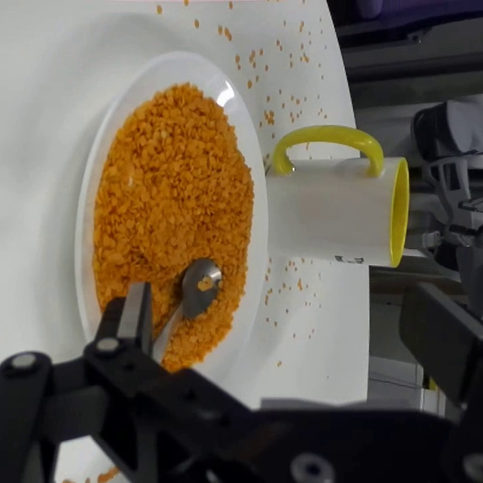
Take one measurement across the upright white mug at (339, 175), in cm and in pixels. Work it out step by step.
Actual span ≈ 9.8 cm
Opposite edges: (331, 259), (345, 127)
Span in the image = √((345 - 331)² + (259 - 127)²) = 133 px
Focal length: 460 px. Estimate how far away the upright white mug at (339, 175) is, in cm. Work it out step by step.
Distance from the camera = focal length × actual span / span in the image = 460 × 9.8 / 133 = 33.9 cm
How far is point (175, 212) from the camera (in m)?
0.238
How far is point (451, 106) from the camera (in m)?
1.368
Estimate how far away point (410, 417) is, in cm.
8.5
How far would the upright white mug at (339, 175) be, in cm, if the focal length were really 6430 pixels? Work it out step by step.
Distance from the camera = focal length × actual span / span in the image = 6430 × 9.8 / 133 = 473.8 cm
